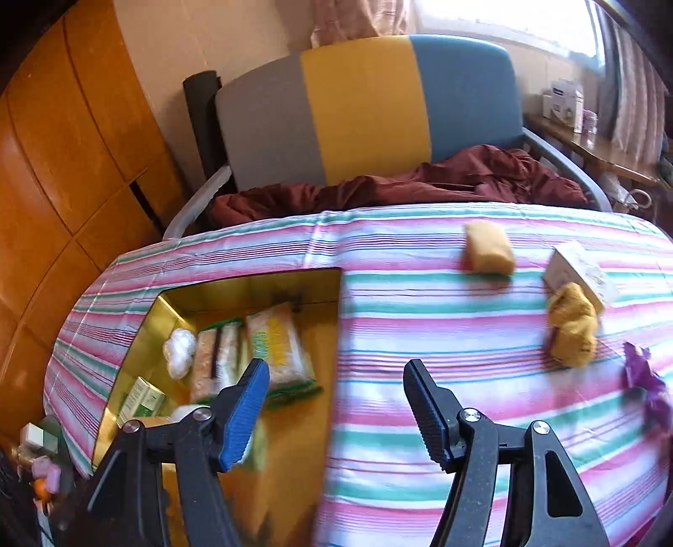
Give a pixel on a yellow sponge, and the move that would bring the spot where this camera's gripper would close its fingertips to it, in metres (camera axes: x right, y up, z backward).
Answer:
(490, 248), offset (0.173, 0.088, -0.121)

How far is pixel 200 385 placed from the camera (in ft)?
0.723

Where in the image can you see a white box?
(581, 269)

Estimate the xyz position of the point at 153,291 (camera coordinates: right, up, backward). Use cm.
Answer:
(-35.3, 0.6, -41.3)

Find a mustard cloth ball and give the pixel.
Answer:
(574, 328)

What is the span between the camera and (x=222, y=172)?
0.848 m

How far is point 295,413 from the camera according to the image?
21.2 centimetres

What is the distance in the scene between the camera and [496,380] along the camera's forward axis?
190 millimetres

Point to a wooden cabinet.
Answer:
[63, 168]

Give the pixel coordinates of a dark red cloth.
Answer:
[421, 181]

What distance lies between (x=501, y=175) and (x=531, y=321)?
41.6 centimetres

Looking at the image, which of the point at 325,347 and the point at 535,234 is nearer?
the point at 325,347

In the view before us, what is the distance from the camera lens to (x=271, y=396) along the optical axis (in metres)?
0.220

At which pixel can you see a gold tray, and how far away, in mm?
[177, 307], 326 mm

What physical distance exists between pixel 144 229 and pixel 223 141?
1.821ft

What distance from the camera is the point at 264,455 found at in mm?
190

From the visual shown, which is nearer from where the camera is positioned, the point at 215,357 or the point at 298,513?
the point at 298,513

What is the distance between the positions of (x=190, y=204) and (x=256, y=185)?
0.297 m

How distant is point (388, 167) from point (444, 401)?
34.20 inches

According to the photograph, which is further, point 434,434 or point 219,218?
point 219,218

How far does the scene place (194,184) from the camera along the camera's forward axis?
1.203 meters

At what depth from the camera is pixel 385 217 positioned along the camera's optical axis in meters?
0.375

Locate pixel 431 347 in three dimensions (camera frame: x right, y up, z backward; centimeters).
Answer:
(8.9, -5.0, -22.6)
